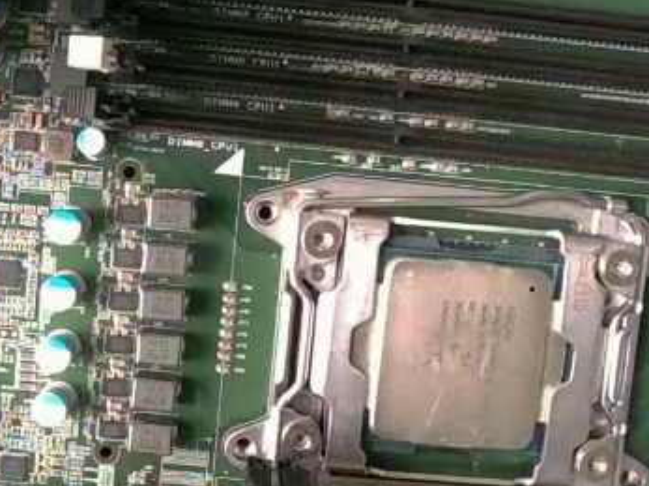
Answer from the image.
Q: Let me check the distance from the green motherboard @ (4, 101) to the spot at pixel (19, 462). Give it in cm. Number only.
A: 9
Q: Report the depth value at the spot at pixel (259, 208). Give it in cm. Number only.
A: 17
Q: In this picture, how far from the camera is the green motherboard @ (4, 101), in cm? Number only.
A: 16
